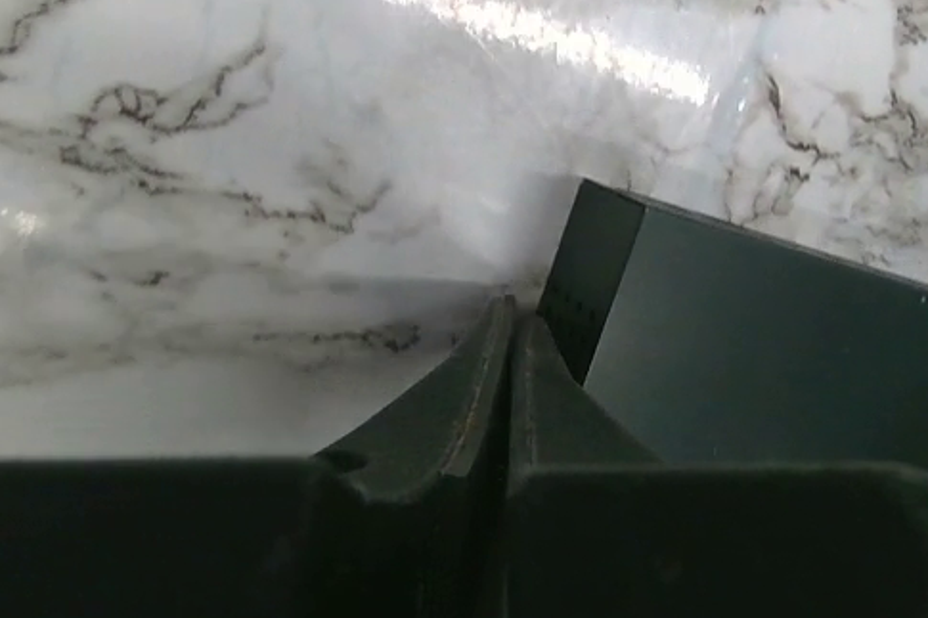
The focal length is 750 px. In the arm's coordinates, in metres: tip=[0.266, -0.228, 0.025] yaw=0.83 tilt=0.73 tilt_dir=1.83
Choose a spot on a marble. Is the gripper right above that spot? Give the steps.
Marble: at (289, 43)
Going straight down, the gripper lands at: (500, 322)
Gap right in the image ≈ -0.037 m
Gap up in the image ≈ 0.057 m
Image right, in the arm's axes = (cos(yaw), sin(yaw)) = (cos(0.83), sin(0.83)) = (0.675, 0.738)
Image up, in the arm's axes = (-sin(yaw), cos(yaw)) = (-0.738, 0.675)
Move = gap right * image right + gap up * image up = -0.037 * (0.675, 0.738) + 0.057 * (-0.738, 0.675) = (-0.067, 0.011) m
Goal = tip + move = (0.266, -0.228) + (-0.067, 0.011) = (0.199, -0.217) m
Length of the move = sqrt((-0.067)^2 + 0.011^2) = 0.068 m
Lined up (within 0.02 m)? 0.068 >= 0.02, so no
